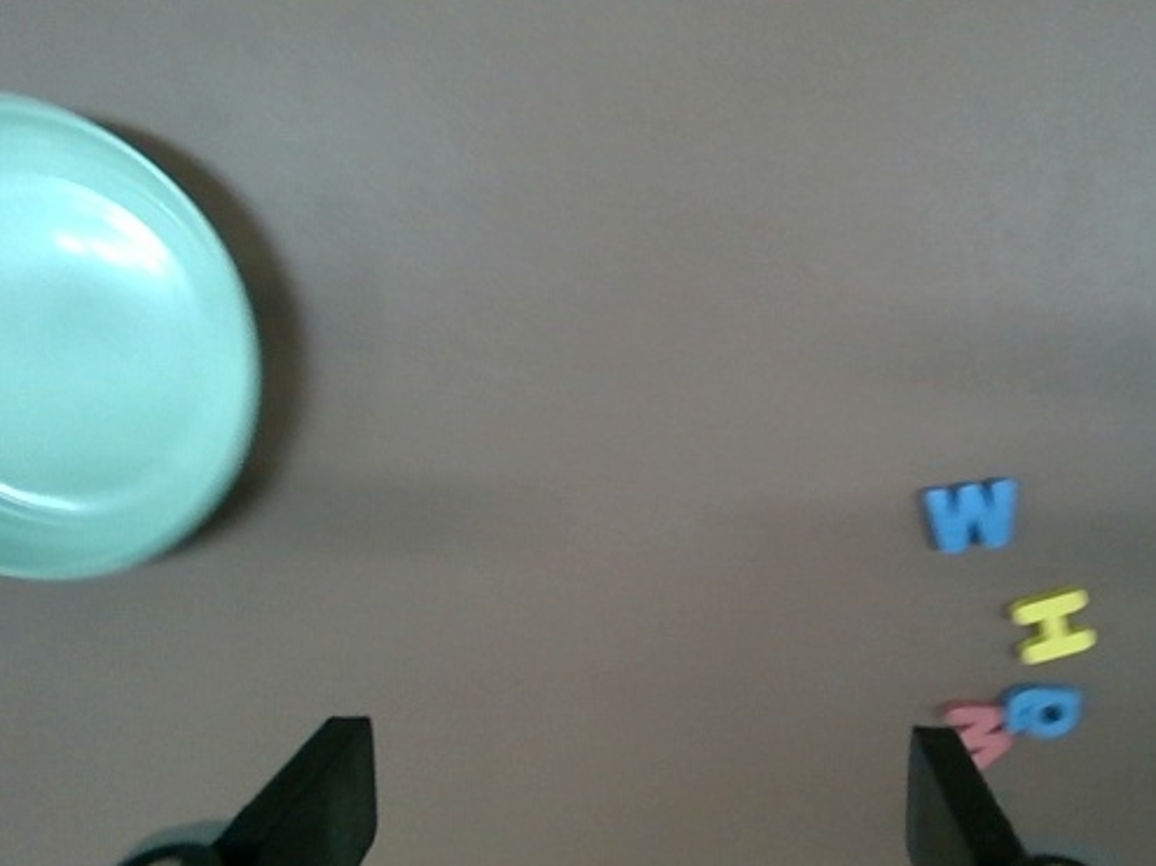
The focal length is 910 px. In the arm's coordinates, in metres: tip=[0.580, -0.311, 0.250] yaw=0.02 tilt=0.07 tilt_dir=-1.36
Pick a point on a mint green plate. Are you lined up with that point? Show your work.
Mint green plate: at (101, 363)
Spot straight below the gripper: (669, 476)
Offset right in the image ≈ -0.247 m
Offset up in the image ≈ 0.057 m
Image right, in the arm's axes = (cos(yaw), sin(yaw)) = (cos(0.02), sin(0.02)) = (1.000, 0.020)
Image up, in the arm's axes = (-sin(yaw), cos(yaw)) = (-0.020, 1.000)
Move = offset right · image right + offset up · image up = -0.247 · (1.000, 0.020) + 0.057 · (-0.020, 1.000) = (-0.248, 0.052) m
Target = tip + move = (0.580, -0.311) + (-0.248, 0.052) = (0.332, -0.259) m
Distance to move = √((-0.248)² + 0.052²) = 0.253 m
Lined up (within 0.02 m)? 0.253 ≥ 0.02, so no
